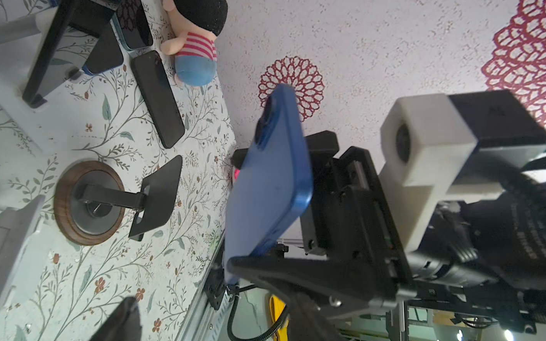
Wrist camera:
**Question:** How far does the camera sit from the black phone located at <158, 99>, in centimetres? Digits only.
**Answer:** 40.1

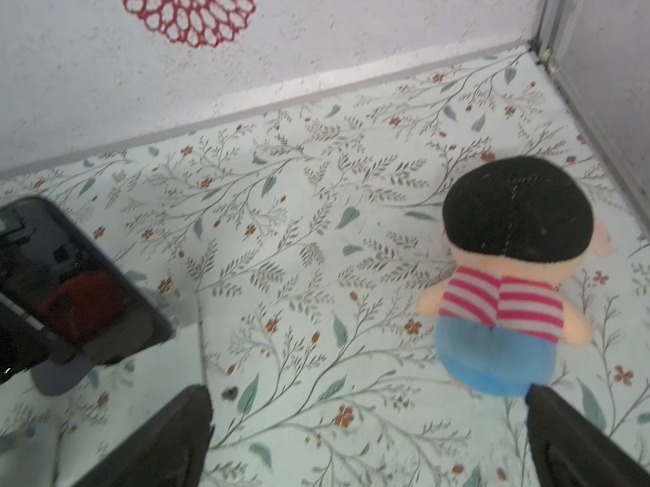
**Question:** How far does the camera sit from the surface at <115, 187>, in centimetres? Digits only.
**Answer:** 50.9

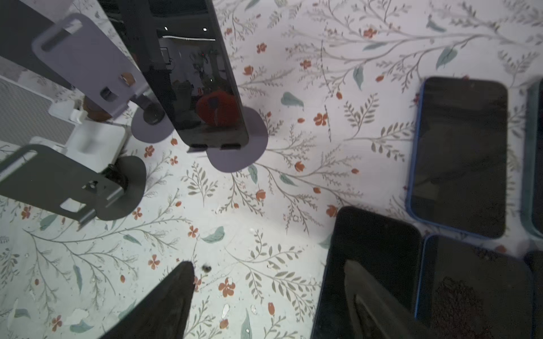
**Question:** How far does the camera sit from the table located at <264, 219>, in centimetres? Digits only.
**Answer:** 20.6

